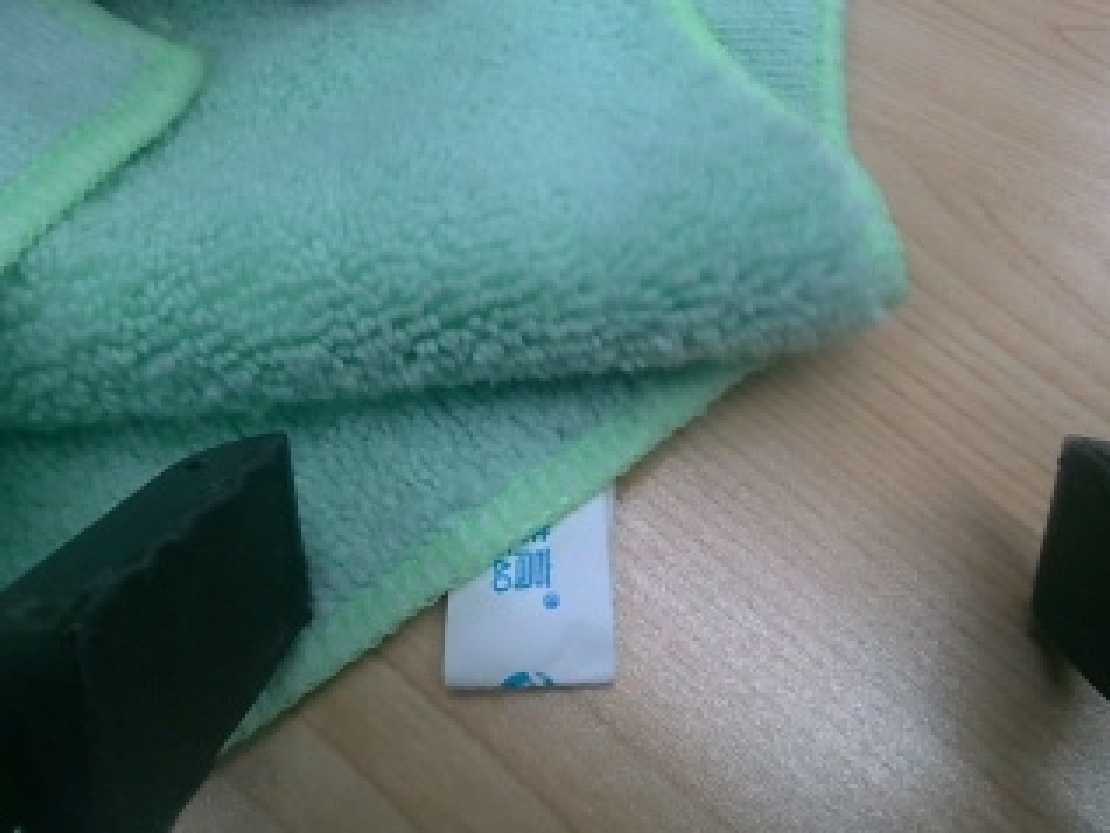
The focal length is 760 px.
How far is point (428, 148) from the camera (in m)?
0.10
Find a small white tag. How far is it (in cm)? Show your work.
Position in the image: (526, 635)
Opposite edges: (454, 592), (612, 588)
Apparent size = sqrt((612 - 454)^2 + (592 - 588)^2) = 158 px
Actual size: about 1.9 cm
Depth = focal length * actual size / apparent size = 760 * 1.9 / 158 = 9.1 cm
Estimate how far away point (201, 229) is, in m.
0.09
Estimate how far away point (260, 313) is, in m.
0.08
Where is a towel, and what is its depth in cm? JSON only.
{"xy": [481, 218], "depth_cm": 9.5}
